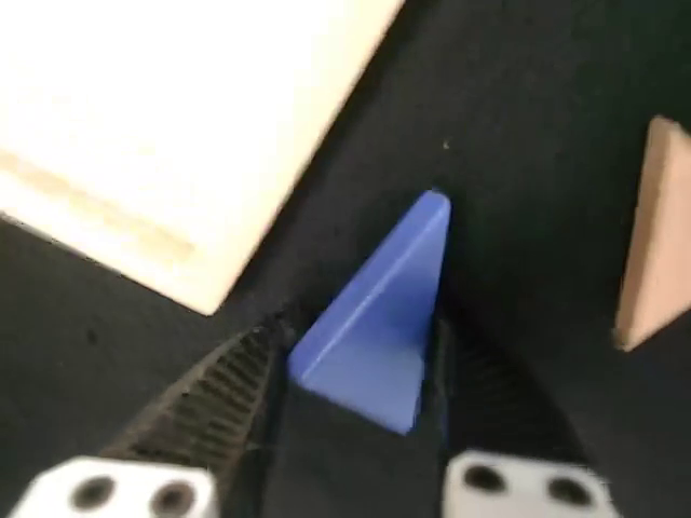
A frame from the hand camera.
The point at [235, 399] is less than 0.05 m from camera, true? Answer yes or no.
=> No.
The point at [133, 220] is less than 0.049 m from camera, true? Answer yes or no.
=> No.
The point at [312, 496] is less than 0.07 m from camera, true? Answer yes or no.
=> No.
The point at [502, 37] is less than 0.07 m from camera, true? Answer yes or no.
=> No.
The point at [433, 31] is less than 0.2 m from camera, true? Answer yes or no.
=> Yes.
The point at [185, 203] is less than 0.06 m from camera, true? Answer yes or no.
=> No.
